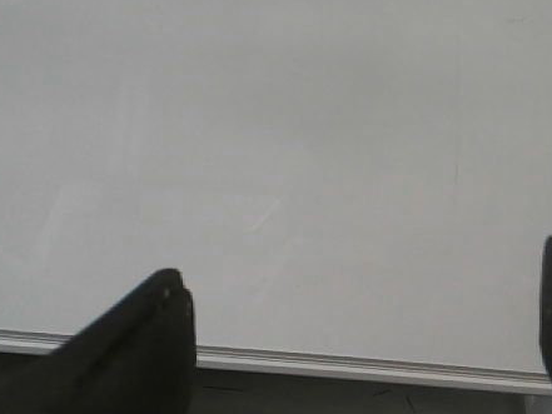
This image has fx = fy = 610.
How far is the whiteboard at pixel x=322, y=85 beyond where the jaws currently end, along the gripper axis?
A: 71.0 centimetres
B: 25.1 centimetres
C: 42.2 centimetres
D: 119.4 centimetres
B
Is the gripper lined up with the whiteboard to within 2 centimetres?
A: Yes
B: No
B
